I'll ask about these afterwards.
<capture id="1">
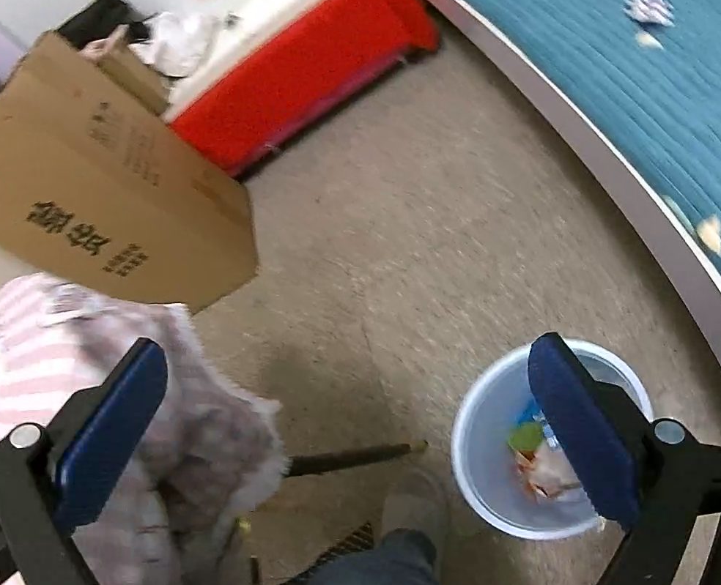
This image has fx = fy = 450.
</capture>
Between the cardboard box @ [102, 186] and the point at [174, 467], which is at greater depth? cardboard box @ [102, 186]
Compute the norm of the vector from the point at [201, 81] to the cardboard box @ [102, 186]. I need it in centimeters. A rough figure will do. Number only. 45
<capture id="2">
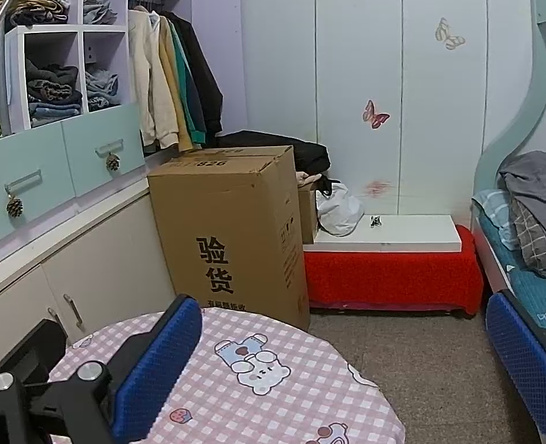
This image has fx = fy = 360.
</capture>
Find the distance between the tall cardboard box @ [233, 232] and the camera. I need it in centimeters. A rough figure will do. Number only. 114
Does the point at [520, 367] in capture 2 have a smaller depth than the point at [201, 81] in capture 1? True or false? true
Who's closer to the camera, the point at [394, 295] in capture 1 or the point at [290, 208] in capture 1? point at [394, 295] in capture 1
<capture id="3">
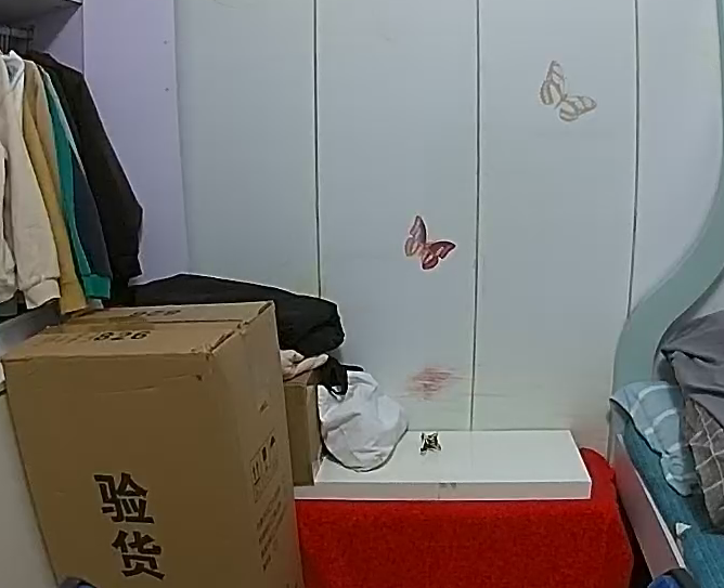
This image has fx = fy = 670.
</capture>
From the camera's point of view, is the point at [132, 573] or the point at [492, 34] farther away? point at [492, 34]
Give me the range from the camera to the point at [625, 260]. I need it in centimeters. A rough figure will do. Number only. 159
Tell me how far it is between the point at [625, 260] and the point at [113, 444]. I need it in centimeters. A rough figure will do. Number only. 125
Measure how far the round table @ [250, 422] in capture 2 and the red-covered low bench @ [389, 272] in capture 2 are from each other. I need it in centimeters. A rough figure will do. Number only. 114
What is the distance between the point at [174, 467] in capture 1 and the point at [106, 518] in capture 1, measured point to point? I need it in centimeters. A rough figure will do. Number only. 10
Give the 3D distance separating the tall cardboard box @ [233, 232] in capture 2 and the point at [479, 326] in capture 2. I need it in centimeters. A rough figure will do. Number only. 115
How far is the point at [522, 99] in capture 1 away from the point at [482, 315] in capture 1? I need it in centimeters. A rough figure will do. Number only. 55
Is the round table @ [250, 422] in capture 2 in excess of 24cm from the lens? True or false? true
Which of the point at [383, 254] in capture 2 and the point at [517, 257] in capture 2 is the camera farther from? point at [383, 254] in capture 2
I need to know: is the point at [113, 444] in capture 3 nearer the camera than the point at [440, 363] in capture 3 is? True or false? true
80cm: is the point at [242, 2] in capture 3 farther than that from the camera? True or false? true
